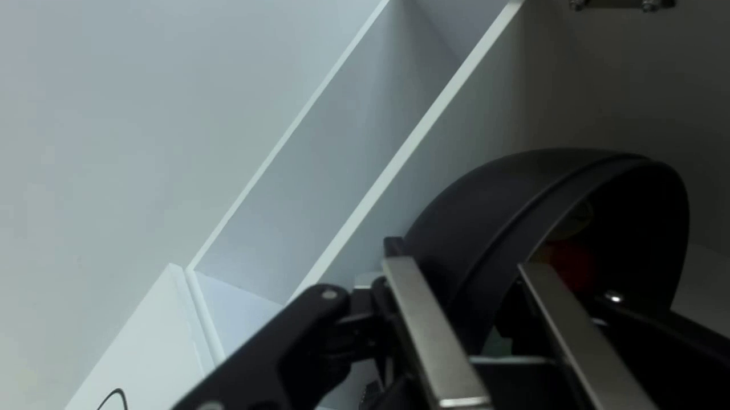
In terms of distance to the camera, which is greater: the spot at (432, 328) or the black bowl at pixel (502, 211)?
I think the black bowl at pixel (502, 211).
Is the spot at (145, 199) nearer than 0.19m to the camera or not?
no
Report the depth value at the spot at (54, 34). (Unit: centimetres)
Somewhere near 25.6cm.
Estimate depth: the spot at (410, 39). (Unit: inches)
I'd estimate 11.7in.
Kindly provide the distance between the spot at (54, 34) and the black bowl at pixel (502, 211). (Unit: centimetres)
About 28.3cm apart.
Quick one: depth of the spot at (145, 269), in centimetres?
About 34.1cm from the camera.
